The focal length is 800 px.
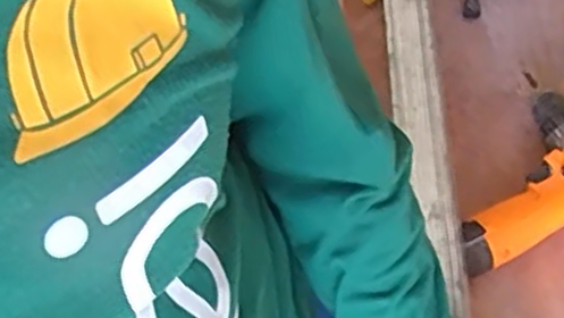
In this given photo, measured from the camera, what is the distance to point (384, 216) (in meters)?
0.488

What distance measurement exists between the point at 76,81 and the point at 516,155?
2.028 feet

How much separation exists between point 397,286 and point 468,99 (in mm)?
390

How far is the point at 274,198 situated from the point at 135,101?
252 millimetres

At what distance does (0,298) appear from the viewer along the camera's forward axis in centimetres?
24.7

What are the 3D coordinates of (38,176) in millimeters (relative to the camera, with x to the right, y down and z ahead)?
(-67, 5, 236)

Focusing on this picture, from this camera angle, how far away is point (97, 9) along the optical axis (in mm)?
238

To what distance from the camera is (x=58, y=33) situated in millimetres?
233

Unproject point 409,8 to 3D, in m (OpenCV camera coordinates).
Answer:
(0.134, -0.159, 0.830)

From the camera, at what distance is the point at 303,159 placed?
0.449 metres

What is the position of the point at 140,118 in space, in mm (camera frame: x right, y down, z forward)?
(-43, -13, 255)

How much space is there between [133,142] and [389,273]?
0.287 m

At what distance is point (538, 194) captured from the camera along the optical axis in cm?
73.4

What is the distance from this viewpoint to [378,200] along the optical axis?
481 millimetres

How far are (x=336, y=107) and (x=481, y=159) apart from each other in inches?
17.20

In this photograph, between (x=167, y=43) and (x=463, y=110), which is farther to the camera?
(x=463, y=110)

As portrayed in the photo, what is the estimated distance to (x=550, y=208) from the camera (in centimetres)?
72.0

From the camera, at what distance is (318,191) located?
47.9 centimetres

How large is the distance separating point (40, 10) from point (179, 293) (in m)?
0.136
